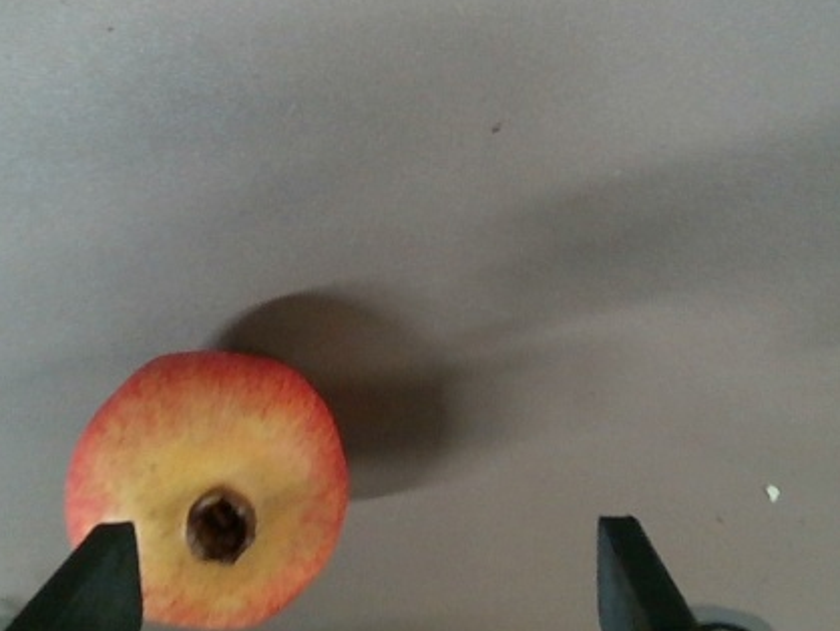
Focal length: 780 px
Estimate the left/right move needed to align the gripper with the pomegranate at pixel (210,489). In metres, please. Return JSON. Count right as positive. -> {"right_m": -0.044}
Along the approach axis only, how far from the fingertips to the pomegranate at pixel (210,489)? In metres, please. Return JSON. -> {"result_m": 0.038}
